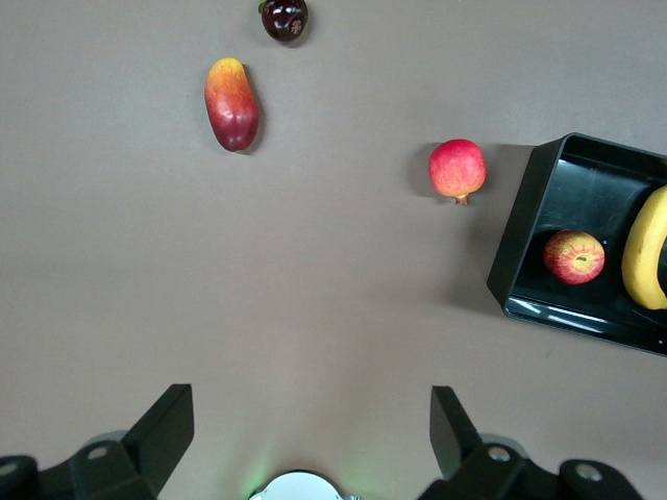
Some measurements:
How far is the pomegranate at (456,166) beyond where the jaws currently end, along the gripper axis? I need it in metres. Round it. around 0.37 metres
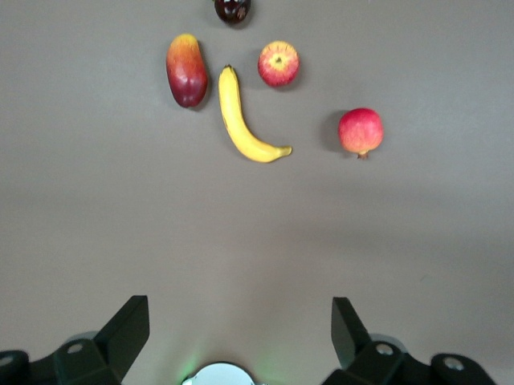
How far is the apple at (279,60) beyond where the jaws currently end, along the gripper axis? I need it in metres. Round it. around 0.36 metres
